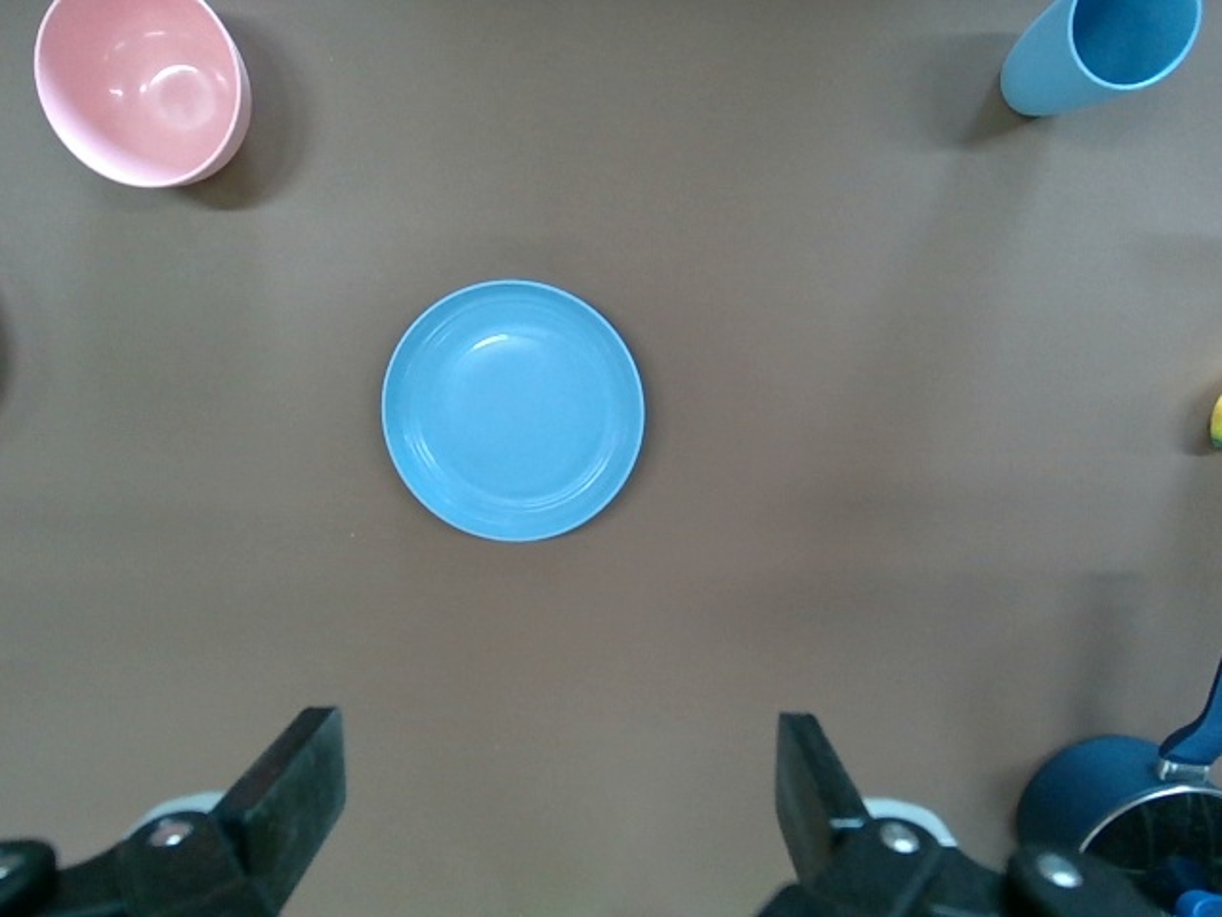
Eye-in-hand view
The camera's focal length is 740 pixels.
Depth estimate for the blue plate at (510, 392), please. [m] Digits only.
0.573
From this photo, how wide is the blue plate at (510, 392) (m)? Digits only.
0.199
